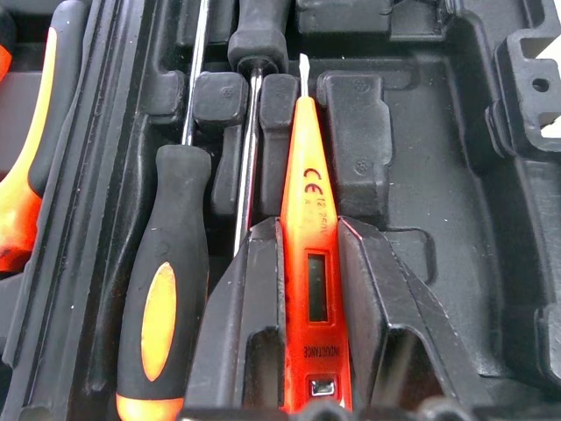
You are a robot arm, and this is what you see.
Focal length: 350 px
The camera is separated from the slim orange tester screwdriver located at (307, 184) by 10 centimetres.
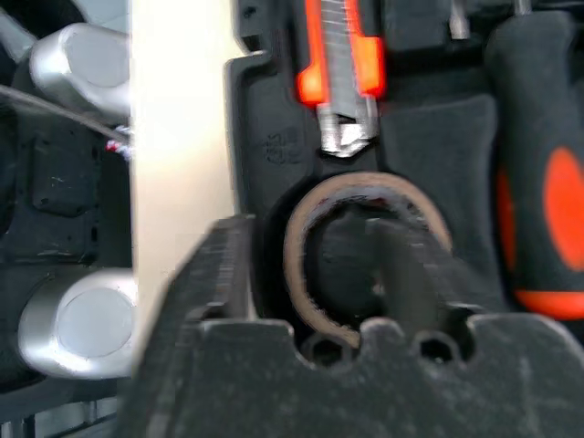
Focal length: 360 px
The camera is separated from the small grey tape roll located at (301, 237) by 12 centimetres.
